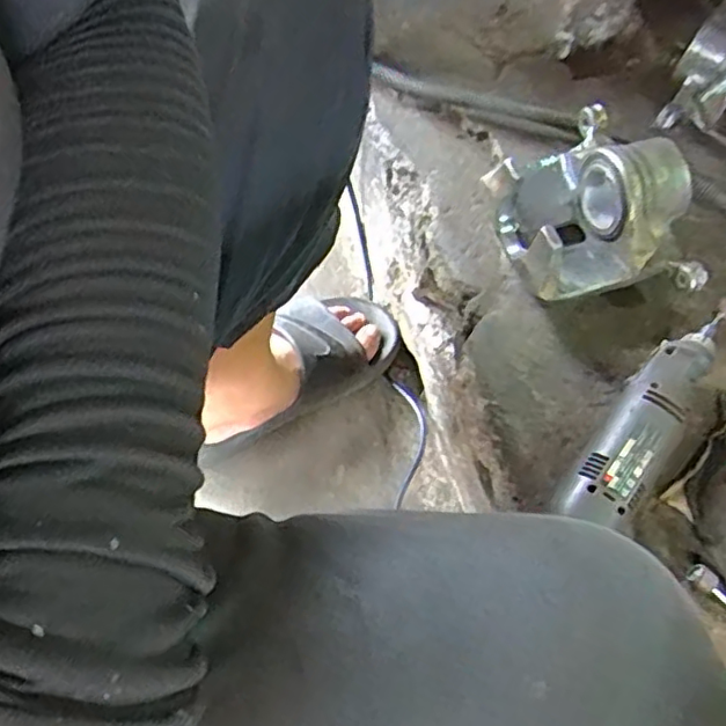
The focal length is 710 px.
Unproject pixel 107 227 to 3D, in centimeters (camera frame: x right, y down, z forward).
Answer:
(-7.2, -3.8, 19.9)

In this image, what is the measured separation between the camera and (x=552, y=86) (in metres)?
0.677

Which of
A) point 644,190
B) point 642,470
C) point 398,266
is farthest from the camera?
point 398,266

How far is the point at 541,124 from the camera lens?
632 mm

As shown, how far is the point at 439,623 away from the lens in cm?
22.1

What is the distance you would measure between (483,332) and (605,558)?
0.329 metres

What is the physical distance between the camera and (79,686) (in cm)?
15.6

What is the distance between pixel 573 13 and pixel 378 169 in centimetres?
22.7

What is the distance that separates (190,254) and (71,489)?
78 mm

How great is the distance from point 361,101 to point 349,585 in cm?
31.5

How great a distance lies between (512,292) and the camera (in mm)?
568

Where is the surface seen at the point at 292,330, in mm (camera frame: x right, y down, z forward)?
(-72, -32, 724)

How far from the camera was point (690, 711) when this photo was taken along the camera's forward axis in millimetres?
216

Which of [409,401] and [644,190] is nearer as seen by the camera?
[644,190]

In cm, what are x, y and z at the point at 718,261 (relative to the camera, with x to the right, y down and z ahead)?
(28.6, -8.1, 59.7)

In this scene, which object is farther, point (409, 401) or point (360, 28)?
point (409, 401)

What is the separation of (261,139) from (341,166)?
7.8 cm

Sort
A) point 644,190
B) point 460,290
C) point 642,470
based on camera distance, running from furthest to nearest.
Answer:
point 460,290 > point 644,190 > point 642,470

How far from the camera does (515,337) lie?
0.550 meters

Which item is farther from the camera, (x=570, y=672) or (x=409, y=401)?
(x=409, y=401)

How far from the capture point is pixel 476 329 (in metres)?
0.565

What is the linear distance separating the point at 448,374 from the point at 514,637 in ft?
1.507

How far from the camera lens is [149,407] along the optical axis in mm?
191
